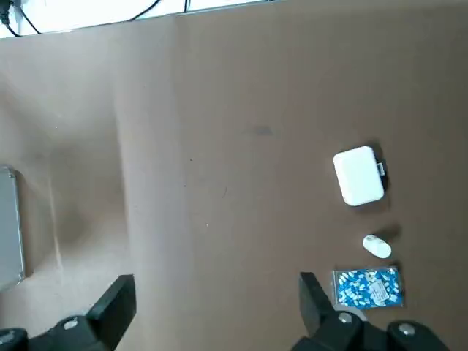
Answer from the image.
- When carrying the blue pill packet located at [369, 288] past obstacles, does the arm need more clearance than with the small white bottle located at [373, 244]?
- Yes
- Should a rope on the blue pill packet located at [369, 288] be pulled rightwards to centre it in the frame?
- No
